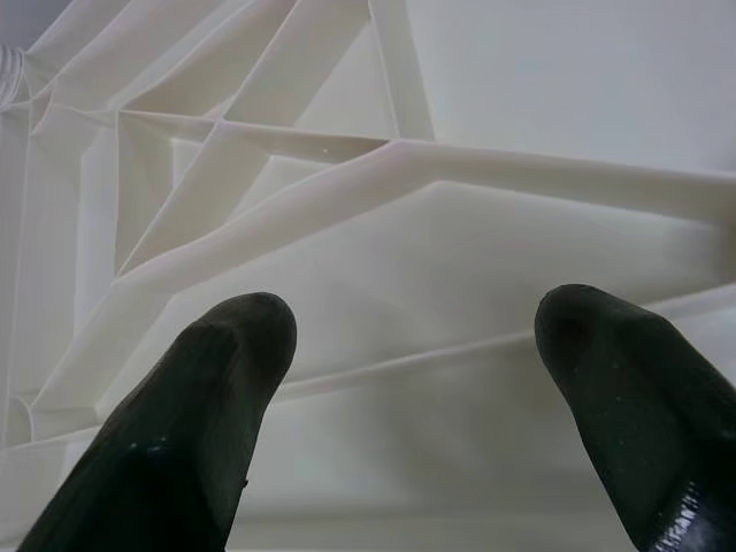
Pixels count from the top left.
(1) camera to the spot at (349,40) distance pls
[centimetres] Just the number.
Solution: 18.2
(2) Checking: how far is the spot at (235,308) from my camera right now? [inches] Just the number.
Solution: 3.3
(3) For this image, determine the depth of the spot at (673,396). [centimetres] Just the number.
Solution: 6.1
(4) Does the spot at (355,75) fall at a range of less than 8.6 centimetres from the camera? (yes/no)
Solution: no
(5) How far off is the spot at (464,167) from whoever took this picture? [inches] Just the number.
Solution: 5.6
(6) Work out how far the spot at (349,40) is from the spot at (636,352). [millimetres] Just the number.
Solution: 160
